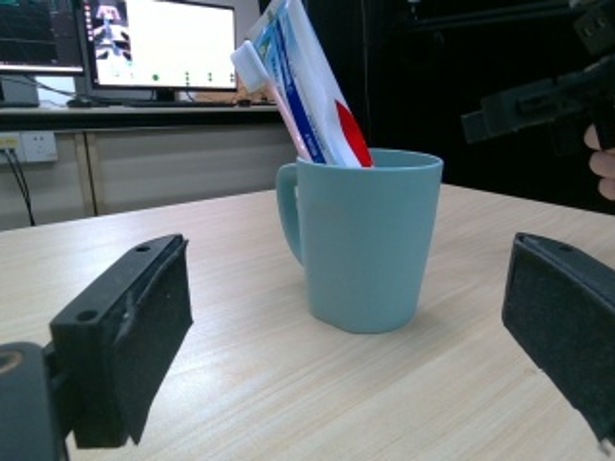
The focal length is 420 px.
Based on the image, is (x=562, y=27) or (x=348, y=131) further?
(x=562, y=27)

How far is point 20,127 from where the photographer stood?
0.999 metres

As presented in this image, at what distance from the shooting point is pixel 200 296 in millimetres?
295

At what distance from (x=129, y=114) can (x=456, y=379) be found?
3.640ft

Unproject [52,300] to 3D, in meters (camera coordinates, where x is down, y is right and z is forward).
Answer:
(0.049, -0.177, 0.287)

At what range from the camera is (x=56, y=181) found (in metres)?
1.264

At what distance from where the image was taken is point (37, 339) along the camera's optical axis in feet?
0.788

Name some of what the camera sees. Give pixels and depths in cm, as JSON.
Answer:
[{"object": "toothbrush", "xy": [258, 72], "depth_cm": 24.7}, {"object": "tube", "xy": [312, 81], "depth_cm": 23.8}, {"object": "mug", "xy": [364, 239], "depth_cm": 22.7}]

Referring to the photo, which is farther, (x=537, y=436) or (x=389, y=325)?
(x=389, y=325)

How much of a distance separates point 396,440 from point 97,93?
179.7 centimetres

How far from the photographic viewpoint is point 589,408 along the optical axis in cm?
7.0

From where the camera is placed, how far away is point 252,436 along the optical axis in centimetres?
17.4

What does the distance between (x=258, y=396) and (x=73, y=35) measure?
5.644 ft

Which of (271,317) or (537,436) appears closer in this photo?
(537,436)

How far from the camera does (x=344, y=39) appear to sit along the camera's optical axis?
1.390m

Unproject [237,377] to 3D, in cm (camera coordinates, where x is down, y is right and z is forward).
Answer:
(7.5, -3.6, 21.1)

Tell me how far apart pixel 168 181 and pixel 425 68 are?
38.76 inches

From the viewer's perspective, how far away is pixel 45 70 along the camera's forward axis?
145.2cm
